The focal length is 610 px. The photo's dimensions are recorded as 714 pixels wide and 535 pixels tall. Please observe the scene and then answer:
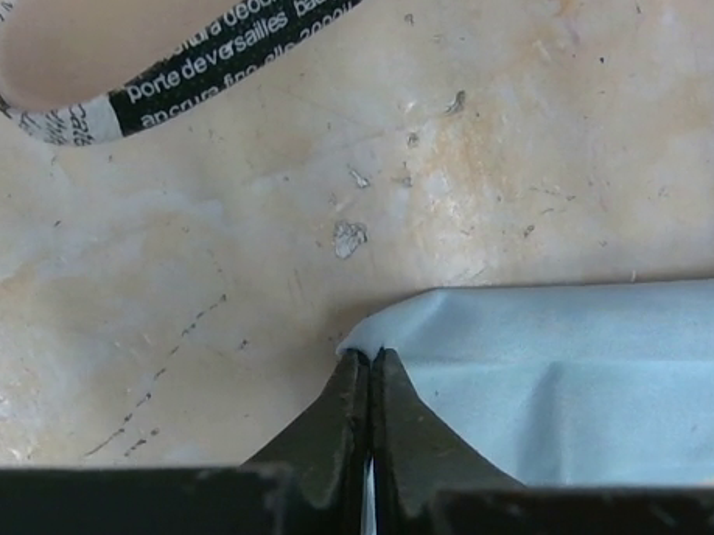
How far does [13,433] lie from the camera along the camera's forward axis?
0.450 feet

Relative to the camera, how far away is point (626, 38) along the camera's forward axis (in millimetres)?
158

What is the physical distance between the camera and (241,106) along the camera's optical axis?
0.141 meters

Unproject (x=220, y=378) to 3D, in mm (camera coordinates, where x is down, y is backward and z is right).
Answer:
(27, -146, -33)

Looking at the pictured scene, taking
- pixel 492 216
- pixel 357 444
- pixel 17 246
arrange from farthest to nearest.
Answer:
1. pixel 492 216
2. pixel 17 246
3. pixel 357 444

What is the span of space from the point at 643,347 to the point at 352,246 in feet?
0.277

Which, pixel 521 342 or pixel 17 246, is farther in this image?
pixel 521 342

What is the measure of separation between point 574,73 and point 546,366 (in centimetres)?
7.7

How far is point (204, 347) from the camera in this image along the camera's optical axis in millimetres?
144

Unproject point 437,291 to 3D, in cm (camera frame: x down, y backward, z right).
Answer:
(0.6, -15.4, 2.1)

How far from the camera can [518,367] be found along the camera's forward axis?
16.0cm

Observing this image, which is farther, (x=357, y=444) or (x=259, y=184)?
(x=259, y=184)

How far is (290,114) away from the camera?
0.143m

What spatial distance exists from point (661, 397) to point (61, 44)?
17.6 cm

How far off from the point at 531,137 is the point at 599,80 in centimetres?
2.4

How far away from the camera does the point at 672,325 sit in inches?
6.36

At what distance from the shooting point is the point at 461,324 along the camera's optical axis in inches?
6.09

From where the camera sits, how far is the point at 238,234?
14.3 cm

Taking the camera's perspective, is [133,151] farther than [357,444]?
Yes

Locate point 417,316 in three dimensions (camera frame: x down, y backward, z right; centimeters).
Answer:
(1.2, -15.3, 1.5)

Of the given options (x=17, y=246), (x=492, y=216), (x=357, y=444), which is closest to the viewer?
(x=357, y=444)

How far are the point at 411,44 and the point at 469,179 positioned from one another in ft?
0.116

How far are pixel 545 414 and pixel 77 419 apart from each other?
11.8cm
